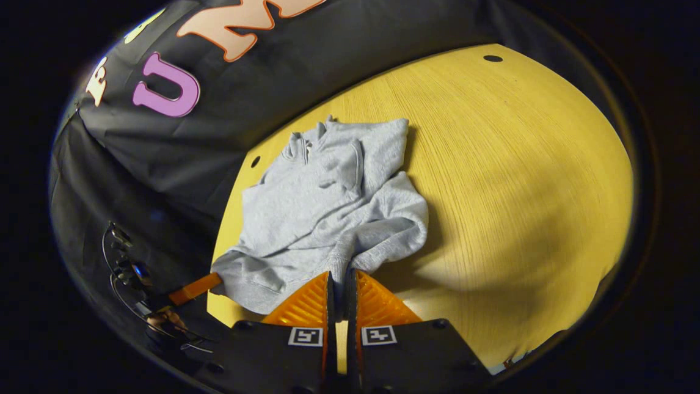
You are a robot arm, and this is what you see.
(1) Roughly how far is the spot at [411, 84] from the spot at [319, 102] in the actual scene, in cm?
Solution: 32.5cm
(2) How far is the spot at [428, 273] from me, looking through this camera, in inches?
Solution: 8.3in
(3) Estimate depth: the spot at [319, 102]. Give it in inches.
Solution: 23.4in
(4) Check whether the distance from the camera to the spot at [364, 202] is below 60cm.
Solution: yes
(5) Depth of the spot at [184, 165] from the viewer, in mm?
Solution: 598mm
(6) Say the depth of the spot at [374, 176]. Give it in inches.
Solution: 11.0in
